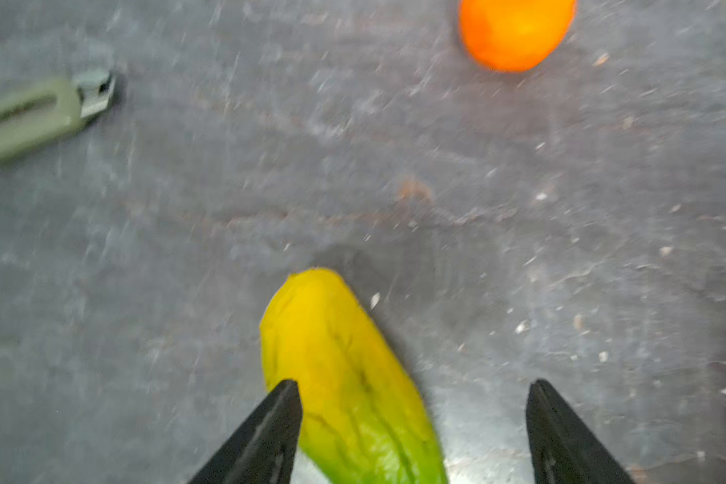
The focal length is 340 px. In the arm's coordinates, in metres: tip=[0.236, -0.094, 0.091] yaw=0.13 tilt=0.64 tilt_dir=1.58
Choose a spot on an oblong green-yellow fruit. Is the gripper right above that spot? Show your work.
Oblong green-yellow fruit: at (368, 438)
Where the gripper would land: (392, 355)
Error right in the picture ≈ -0.010 m
Error up in the picture ≈ -0.025 m
Picture right, in the arm's axes = (cos(yaw), sin(yaw)) = (cos(0.13), sin(0.13)) = (0.992, 0.130)
Picture up, in the arm's axes = (-sin(yaw), cos(yaw)) = (-0.130, 0.992)
Move = error right × picture right + error up × picture up = -0.010 × (0.992, 0.130) + (-0.025) × (-0.130, 0.992) = (-0.007, -0.026) m
Goal = tip + move = (0.236, -0.094) + (-0.007, -0.026) = (0.229, -0.120) m
Distance to move = √((-0.007)² + (-0.026)²) = 0.027 m
Lined up (within 0.02 m)? 0.027 ≥ 0.02, so no
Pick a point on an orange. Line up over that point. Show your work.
Orange: at (517, 6)
Where the gripper would land: (392, 355)
Error right in the picture ≈ 0.060 m
Error up in the picture ≈ 0.153 m
Picture right, in the arm's axes = (cos(yaw), sin(yaw)) = (cos(0.13), sin(0.13)) = (0.992, 0.130)
Picture up, in the arm's axes = (-sin(yaw), cos(yaw)) = (-0.130, 0.992)
Move = error right × picture right + error up × picture up = 0.060 × (0.992, 0.130) + 0.153 × (-0.130, 0.992) = (0.040, 0.160) m
Goal = tip + move = (0.236, -0.094) + (0.040, 0.160) = (0.276, 0.066) m
Distance to move = √(0.040² + 0.160²) = 0.165 m
Lined up to begin with (within 0.02 m)? 0.165 ≥ 0.02, so no
